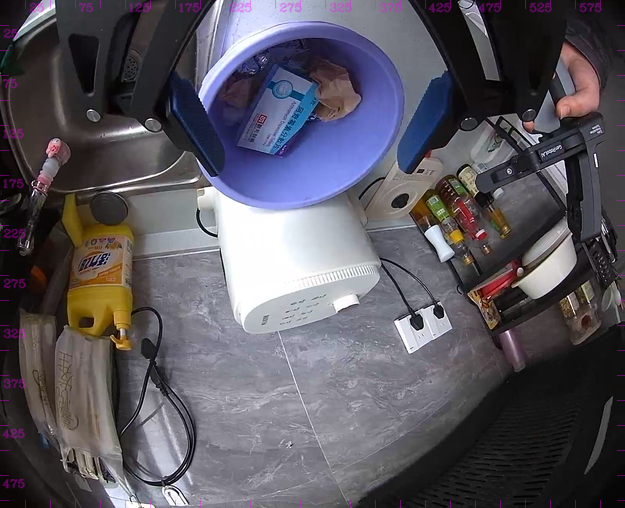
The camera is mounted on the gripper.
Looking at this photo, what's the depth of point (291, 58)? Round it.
It's 21 cm away.
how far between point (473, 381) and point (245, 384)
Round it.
Looks like 59 cm.
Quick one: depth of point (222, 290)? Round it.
Close to 44 cm.
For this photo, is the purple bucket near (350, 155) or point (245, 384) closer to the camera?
The purple bucket near (350, 155) is in front.
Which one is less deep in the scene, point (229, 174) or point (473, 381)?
Point (229, 174) is closer.
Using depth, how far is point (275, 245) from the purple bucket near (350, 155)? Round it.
Best guess: 14 cm.
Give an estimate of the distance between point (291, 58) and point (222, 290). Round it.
Close to 41 cm.
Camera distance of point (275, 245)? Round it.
Roughly 26 cm from the viewpoint.
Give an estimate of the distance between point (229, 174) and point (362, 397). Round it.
45 cm or so.
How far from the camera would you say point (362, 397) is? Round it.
It's 39 cm away.
